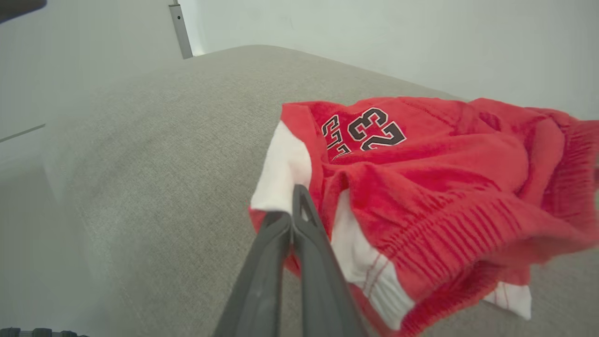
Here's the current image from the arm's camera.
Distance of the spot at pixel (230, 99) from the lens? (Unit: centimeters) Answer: around 30.3 cm
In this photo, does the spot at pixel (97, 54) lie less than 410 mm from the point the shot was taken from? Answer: no
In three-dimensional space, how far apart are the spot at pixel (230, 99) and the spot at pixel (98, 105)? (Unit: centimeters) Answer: around 24.1 cm
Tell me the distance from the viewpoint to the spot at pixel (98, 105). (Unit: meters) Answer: around 0.354 m
